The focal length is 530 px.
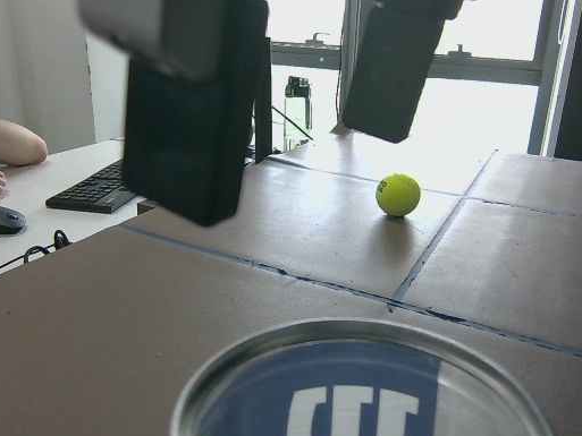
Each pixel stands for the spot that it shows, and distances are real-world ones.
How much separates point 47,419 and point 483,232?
58.8 cm

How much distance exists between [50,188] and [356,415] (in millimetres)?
966

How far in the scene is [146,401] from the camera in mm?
417

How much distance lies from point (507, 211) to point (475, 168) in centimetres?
25.4

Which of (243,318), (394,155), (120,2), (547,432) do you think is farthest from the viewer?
(394,155)

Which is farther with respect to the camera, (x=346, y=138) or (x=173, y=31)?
(x=346, y=138)

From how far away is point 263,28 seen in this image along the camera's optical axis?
4.77 inches

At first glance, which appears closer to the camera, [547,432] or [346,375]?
[547,432]

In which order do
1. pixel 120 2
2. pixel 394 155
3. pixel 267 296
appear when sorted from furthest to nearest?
pixel 394 155, pixel 267 296, pixel 120 2

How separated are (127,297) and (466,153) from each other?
2.852ft

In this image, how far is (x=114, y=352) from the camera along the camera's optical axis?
1.553ft

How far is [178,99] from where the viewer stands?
12.4 centimetres

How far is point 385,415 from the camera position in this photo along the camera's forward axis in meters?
0.407

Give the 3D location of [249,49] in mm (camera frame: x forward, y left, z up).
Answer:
(119, 10, 38)

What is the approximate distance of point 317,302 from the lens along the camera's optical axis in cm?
55.8

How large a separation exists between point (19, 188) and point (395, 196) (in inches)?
32.65

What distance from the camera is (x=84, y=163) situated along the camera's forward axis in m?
1.348

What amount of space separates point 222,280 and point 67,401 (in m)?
0.220

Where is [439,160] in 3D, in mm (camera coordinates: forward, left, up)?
(1118, -319, 124)

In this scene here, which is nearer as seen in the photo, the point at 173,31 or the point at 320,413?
the point at 173,31

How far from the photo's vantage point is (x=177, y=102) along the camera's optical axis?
12.4cm

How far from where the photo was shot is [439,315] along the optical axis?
1.780 feet

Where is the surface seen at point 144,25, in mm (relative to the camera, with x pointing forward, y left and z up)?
(118, 33, 43)
